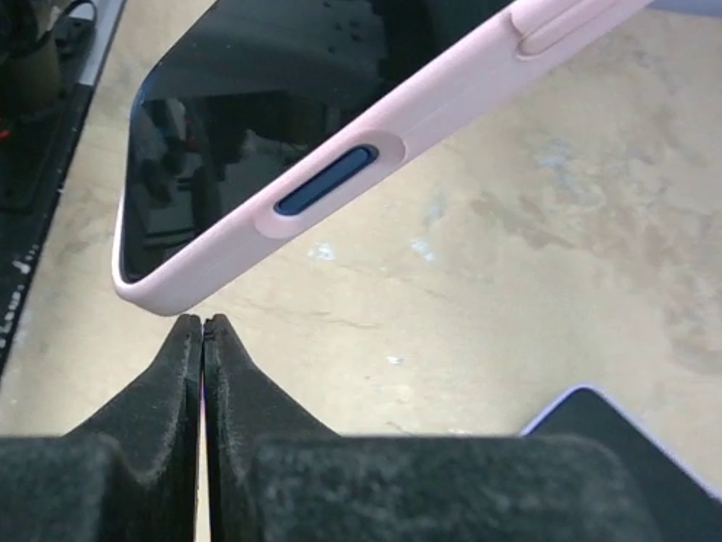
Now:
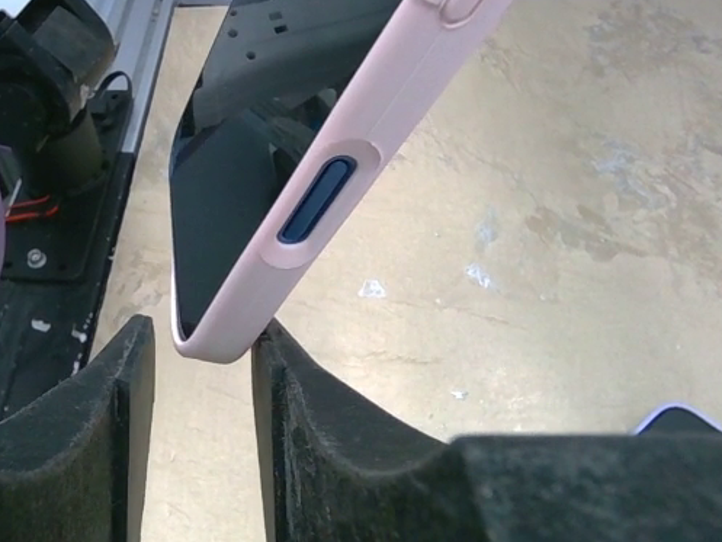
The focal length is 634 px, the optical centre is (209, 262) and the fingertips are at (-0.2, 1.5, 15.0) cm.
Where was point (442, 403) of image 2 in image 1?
[378, 366]
